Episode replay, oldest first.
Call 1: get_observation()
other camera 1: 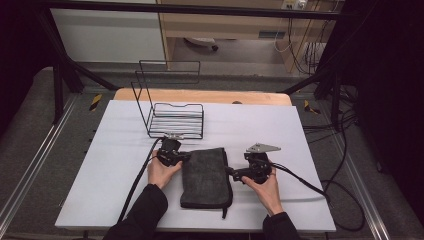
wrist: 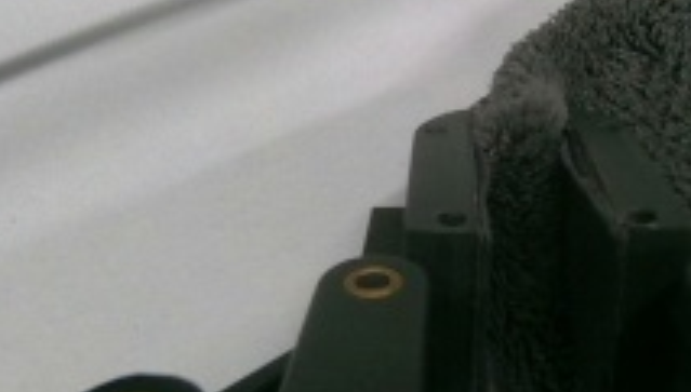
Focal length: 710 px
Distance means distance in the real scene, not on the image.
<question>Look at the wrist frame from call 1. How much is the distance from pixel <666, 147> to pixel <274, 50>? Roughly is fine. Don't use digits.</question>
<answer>seven centimetres</answer>
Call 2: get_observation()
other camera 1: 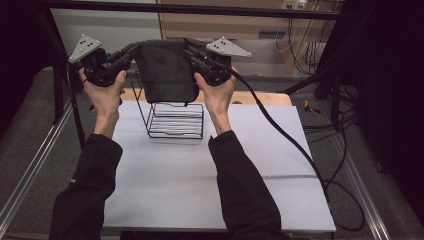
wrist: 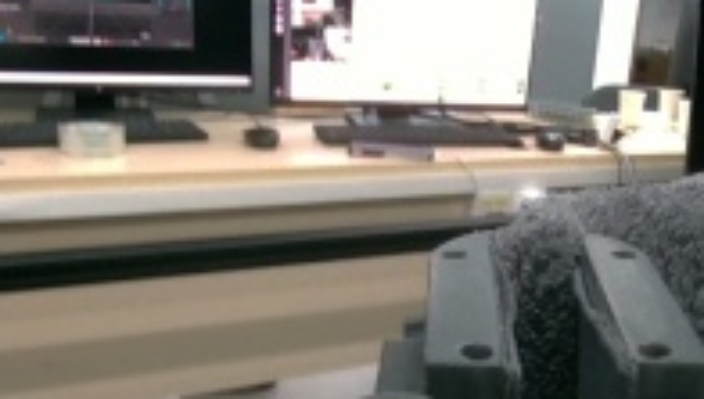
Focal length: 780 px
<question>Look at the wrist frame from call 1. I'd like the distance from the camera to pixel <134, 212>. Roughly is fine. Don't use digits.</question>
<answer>eleven centimetres</answer>
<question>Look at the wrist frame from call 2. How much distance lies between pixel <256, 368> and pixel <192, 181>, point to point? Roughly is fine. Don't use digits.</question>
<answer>forty centimetres</answer>
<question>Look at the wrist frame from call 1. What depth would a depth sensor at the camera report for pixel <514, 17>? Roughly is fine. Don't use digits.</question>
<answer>thirteen centimetres</answer>
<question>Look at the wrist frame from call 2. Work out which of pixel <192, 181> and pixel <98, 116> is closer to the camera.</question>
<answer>pixel <192, 181></answer>
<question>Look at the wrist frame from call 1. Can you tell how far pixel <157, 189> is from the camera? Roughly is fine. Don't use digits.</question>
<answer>eleven centimetres</answer>
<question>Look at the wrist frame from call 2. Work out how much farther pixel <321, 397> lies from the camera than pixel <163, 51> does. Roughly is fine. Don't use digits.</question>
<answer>forty-two centimetres</answer>
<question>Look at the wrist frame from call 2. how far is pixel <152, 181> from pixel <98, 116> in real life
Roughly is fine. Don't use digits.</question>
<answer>forty-five centimetres</answer>
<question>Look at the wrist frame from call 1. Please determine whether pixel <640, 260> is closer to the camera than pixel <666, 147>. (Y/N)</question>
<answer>Y</answer>
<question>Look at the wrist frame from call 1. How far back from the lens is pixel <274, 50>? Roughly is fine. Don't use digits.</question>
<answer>twelve centimetres</answer>
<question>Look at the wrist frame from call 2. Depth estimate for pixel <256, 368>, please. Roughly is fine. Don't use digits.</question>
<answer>one hundred forty-nine centimetres</answer>
